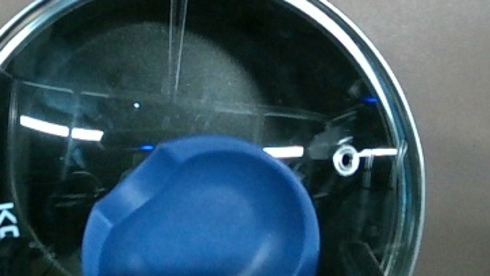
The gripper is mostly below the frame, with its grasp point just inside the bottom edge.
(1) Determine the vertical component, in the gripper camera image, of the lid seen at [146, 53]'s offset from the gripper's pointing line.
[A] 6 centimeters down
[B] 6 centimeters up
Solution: [B] 6 centimeters up
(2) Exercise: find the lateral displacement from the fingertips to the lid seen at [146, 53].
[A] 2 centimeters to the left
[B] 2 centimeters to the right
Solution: [A] 2 centimeters to the left
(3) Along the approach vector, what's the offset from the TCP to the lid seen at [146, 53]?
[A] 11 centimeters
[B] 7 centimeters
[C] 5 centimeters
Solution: [B] 7 centimeters
